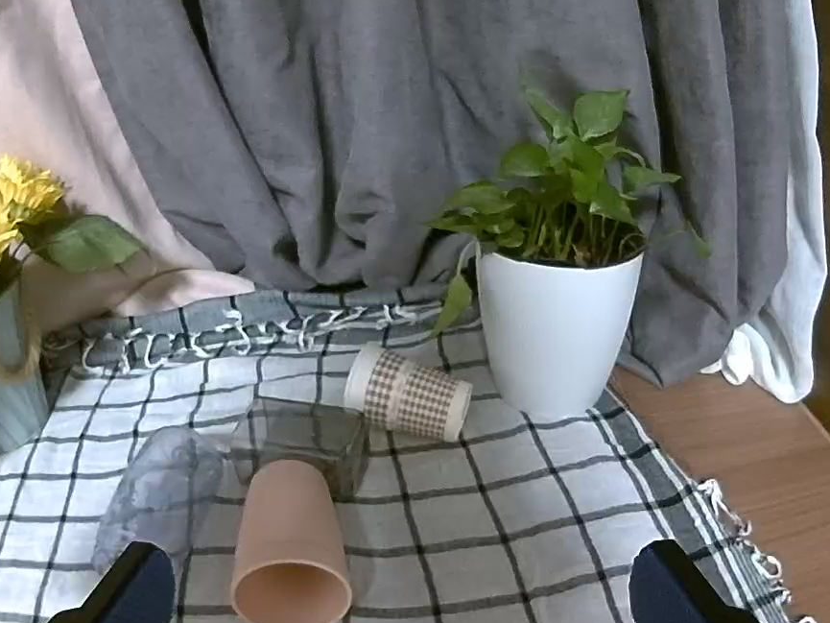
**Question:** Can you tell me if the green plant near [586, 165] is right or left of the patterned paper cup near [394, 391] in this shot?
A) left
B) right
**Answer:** B

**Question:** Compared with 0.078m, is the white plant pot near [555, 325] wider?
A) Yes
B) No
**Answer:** A

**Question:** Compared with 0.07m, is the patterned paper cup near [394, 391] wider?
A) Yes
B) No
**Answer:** B

